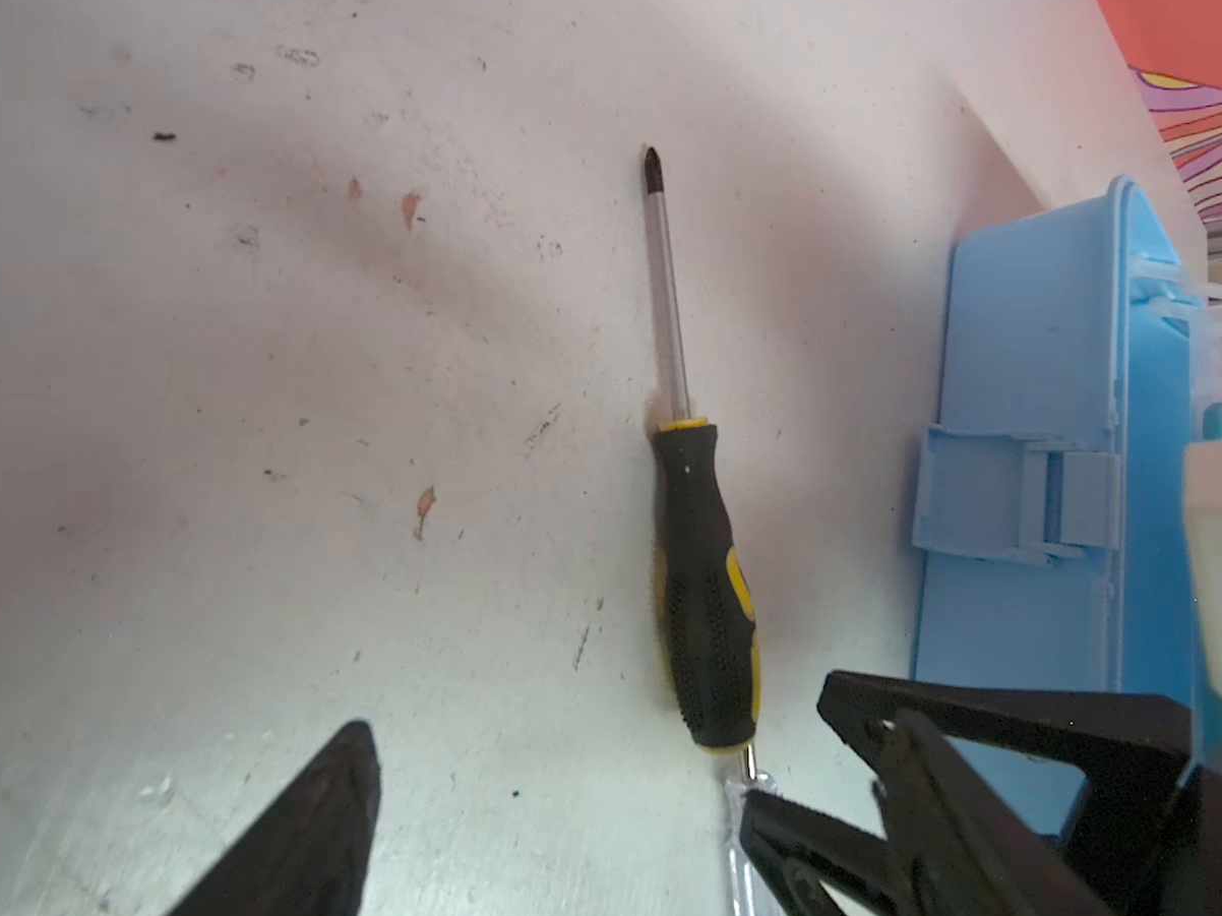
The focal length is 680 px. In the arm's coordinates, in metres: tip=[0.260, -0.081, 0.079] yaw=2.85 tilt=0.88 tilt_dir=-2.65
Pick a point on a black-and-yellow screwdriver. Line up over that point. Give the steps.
Black-and-yellow screwdriver: at (705, 599)
Spot straight below the gripper: (403, 656)
Offset right in the image ≈ 0.074 m
Offset up in the image ≈ 0.004 m
Image right, in the arm's axes = (cos(yaw), sin(yaw)) = (cos(2.85), sin(2.85)) = (-0.958, 0.287)
Image up, in the arm's axes = (-sin(yaw), cos(yaw)) = (-0.287, -0.958)
Move = offset right × image right + offset up × image up = 0.074 × (-0.958, 0.287) + 0.004 × (-0.287, -0.958) = (-0.072, 0.017) m
Goal = tip + move = (0.260, -0.081) + (-0.072, 0.017) = (0.188, -0.064) m
Length of the move = √((-0.072)² + 0.017²) = 0.074 m
Lined up to begin with (within 0.02 m)? 0.074 ≥ 0.02, so no
